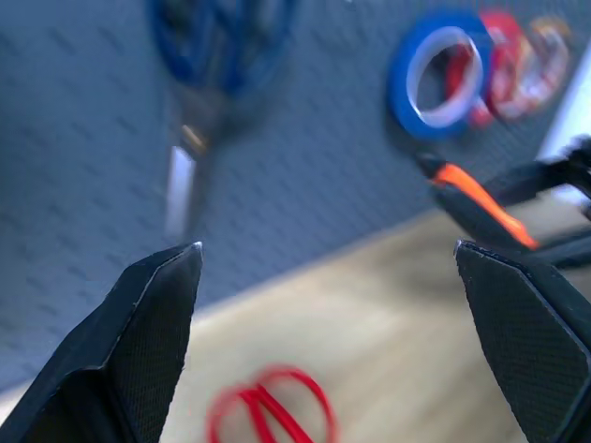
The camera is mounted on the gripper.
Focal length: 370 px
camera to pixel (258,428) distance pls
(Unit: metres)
Around 0.252 metres.
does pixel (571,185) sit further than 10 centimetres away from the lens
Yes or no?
Yes
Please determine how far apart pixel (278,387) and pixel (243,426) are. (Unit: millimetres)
Close to 39 millimetres.
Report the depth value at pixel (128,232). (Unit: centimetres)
That's 27.2 centimetres.
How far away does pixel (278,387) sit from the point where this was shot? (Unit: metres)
About 0.280 metres.
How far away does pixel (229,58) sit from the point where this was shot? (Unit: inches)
I'd say 8.5 inches.
